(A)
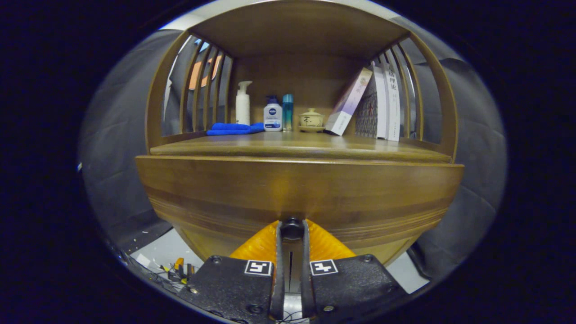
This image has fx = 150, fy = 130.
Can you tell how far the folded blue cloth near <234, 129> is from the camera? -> 35.3cm
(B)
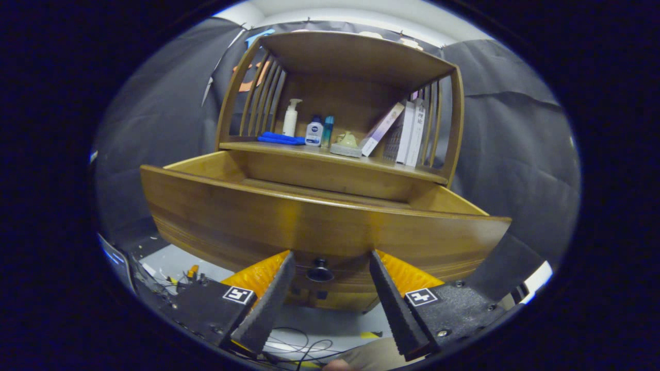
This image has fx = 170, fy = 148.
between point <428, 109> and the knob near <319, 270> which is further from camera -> point <428, 109>
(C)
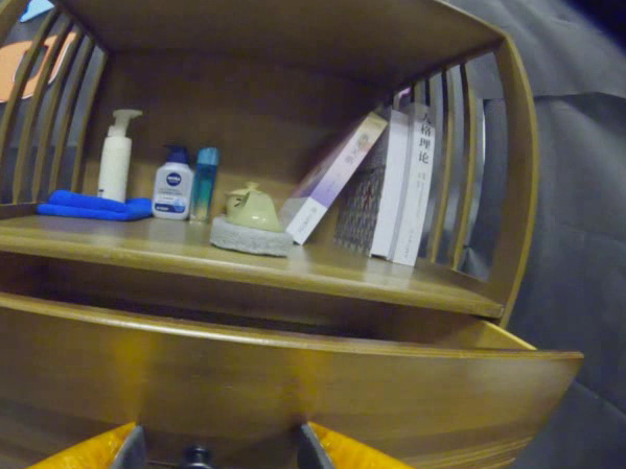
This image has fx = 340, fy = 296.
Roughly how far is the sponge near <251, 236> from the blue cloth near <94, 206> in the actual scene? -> 25.4cm
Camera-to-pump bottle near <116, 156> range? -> 43.4cm
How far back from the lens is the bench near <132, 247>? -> 21.6cm
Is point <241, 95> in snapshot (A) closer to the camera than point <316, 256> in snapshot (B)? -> no
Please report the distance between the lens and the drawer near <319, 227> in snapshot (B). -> 12.9cm
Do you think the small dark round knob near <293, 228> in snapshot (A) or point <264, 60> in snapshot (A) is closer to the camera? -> the small dark round knob near <293, 228> in snapshot (A)
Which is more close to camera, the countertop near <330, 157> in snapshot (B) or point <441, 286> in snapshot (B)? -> point <441, 286> in snapshot (B)
